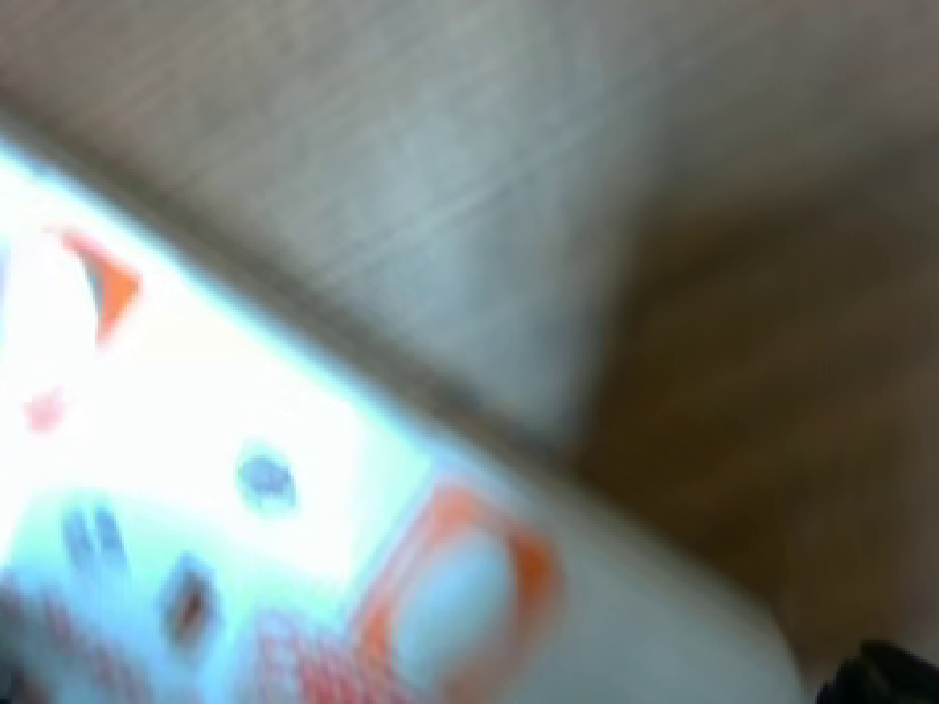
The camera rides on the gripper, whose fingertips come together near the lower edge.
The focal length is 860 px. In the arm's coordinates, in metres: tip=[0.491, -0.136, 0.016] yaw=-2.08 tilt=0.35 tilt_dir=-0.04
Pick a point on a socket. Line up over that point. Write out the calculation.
Socket: at (249, 504)
Spot straight below the gripper: (425, 682)
Error right in the picture ≈ -0.018 m
Error up in the picture ≈ 0.021 m
Picture right, in the arm's axes = (cos(yaw), sin(yaw)) = (cos(-2.08), sin(-2.08)) = (-0.487, -0.873)
Picture up, in the arm's axes = (-sin(yaw), cos(yaw)) = (0.873, -0.487)
Move = error right · picture right + error up · picture up = -0.018 · (-0.487, -0.873) + 0.021 · (0.873, -0.487) = (0.027, 0.005) m
Target = tip + move = (0.491, -0.136) + (0.027, 0.005) = (0.518, -0.131) m
Length of the move = √(0.027² + 0.005²) = 0.027 m
Lined up before the move (within 0.02 m)? 0.027 ≥ 0.02, so no
